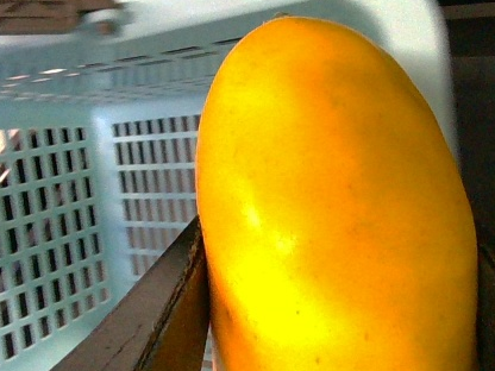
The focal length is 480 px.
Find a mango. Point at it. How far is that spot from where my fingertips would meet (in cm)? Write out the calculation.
Where the fingertips would meet: pixel (323, 228), depth ≈ 10.0 cm
Mango: pixel (334, 211), depth ≈ 7.0 cm
Forward = object depth − fingertip depth = 7.0 − 10.0 = -3.0 cm
Right of the fingertips ≈ -0.1 cm
Down from the fingertips ≈ -0.9 cm
Total distance = √(forward² + right² + down²) = √((-3.0)² + (-0.1)² + (-0.9)²) = 3.1 cm
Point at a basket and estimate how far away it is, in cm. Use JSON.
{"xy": [51, 145], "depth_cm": 40.4}
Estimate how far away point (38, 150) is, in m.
0.396
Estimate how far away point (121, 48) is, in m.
0.220
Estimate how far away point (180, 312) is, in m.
0.070
